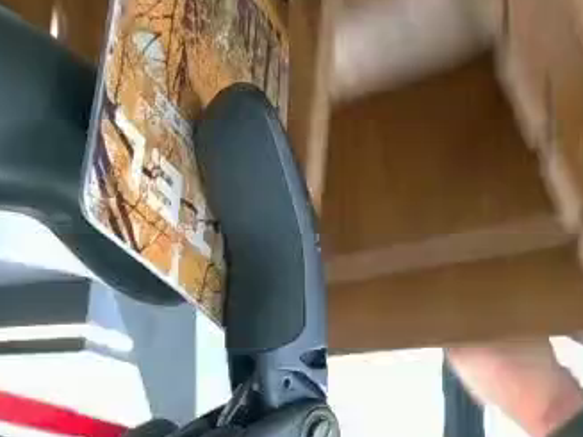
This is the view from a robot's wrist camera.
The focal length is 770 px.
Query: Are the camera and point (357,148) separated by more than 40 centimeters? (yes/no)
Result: no
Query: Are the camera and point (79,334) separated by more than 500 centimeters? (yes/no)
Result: no
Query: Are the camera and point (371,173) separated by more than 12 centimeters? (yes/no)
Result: yes
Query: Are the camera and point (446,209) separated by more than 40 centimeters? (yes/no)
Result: no
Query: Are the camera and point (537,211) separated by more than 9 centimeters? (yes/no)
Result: yes
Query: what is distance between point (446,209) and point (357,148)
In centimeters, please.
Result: I get 4 centimeters.
